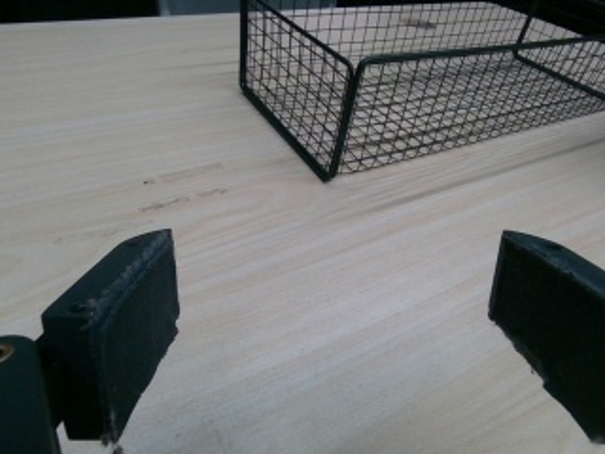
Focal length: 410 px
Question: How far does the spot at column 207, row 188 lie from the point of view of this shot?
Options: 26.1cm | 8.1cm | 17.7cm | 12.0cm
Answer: 26.1cm

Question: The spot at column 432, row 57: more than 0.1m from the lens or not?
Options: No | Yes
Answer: Yes

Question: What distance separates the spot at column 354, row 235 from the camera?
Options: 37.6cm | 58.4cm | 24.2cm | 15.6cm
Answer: 24.2cm

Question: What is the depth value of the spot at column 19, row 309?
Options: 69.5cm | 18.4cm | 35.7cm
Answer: 18.4cm

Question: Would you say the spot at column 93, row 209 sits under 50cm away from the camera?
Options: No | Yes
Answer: Yes

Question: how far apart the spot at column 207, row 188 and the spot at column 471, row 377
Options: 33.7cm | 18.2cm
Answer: 18.2cm

